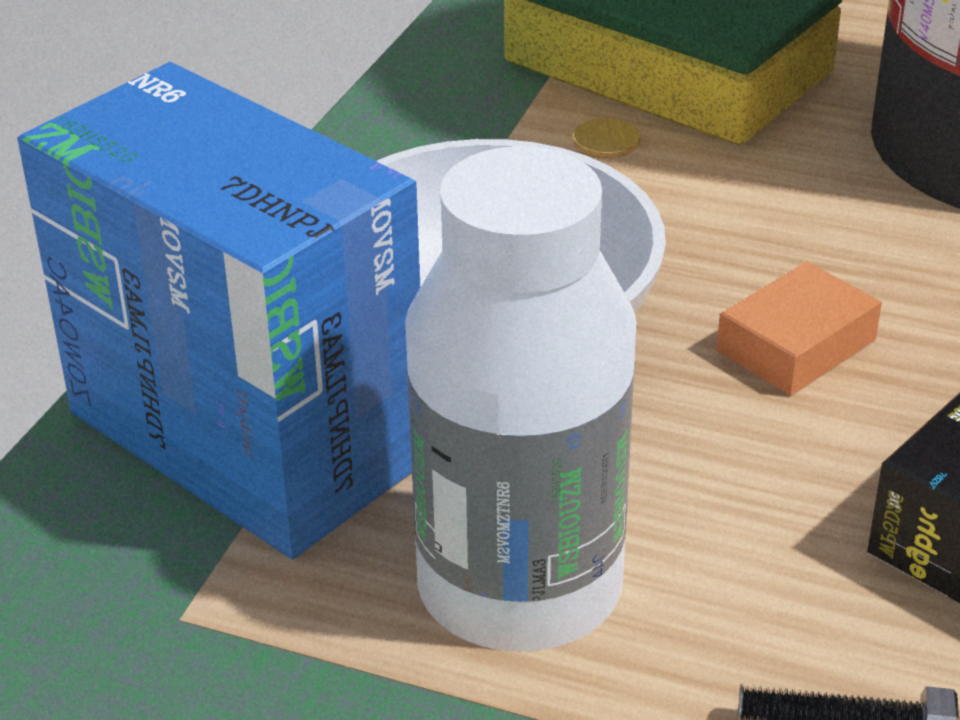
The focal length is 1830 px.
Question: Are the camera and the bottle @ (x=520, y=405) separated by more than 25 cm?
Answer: yes

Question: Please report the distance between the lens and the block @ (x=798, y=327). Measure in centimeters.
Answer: approx. 45.0 cm

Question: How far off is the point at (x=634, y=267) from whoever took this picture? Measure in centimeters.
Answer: approx. 46.4 cm

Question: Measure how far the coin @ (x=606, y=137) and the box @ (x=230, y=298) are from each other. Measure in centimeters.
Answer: approx. 20.0 cm

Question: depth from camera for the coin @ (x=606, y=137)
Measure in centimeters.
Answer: approx. 54.2 cm

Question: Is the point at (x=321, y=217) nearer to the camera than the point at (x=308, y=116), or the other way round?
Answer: the point at (x=321, y=217)

